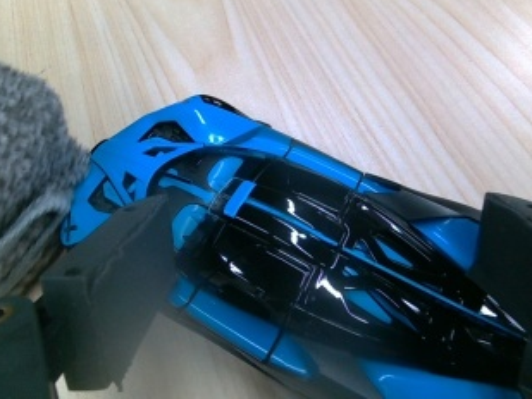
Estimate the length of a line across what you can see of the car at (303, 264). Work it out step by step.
Actual size ≈ 12.4 cm
Opposite edges: (90, 172), (520, 357)
Size in pixels = √((520 − 90)² + (357 − 172)²) = 468 px
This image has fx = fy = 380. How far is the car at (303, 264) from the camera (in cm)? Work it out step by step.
Distance = focal length × actual size ÷ size in pixels = 380 × 12.4 ÷ 468 = 10.1 cm
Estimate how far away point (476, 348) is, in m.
0.08
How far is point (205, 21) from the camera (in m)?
0.18
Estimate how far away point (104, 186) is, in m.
0.12
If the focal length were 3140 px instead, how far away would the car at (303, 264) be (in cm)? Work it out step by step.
Distance = focal length × actual size ÷ size in pixels = 3140 × 12.4 ÷ 468 = 83.2 cm
